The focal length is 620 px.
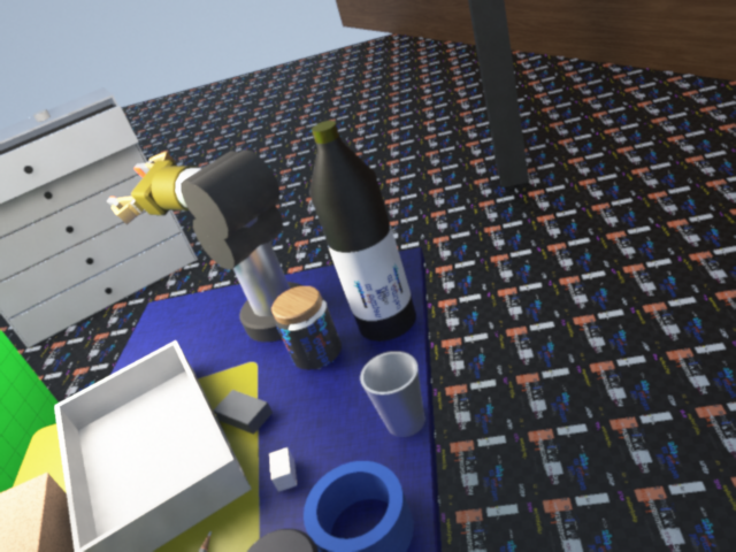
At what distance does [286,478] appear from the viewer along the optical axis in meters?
0.709

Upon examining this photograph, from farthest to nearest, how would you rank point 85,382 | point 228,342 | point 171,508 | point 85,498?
point 85,382
point 228,342
point 85,498
point 171,508

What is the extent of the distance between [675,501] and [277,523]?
35.70 inches

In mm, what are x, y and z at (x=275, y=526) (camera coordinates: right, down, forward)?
(-101, 274, 682)

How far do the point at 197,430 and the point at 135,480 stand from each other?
0.095 m

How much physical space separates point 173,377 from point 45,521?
298mm

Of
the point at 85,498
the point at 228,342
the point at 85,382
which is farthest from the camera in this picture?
the point at 85,382

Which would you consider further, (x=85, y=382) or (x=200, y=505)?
(x=85, y=382)

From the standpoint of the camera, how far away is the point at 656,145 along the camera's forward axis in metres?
2.344

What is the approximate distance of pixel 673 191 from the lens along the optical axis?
2075 mm

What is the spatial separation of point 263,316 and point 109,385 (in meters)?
0.240

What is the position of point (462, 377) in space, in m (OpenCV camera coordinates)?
(0.251, 0.270, 1.649)

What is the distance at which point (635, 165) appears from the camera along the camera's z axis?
227.2cm

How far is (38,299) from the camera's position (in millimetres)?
2321

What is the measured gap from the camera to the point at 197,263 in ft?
8.413

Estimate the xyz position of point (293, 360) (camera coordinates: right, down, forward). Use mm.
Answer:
(-104, 119, 874)

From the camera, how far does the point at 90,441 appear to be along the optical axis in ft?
2.870

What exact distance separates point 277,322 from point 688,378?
1.077m

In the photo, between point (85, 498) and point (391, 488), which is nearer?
point (391, 488)

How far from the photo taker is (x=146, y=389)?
0.927 m

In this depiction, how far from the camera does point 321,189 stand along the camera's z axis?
76.2 centimetres

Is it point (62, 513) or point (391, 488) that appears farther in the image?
point (62, 513)

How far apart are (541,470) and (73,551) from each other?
979 mm
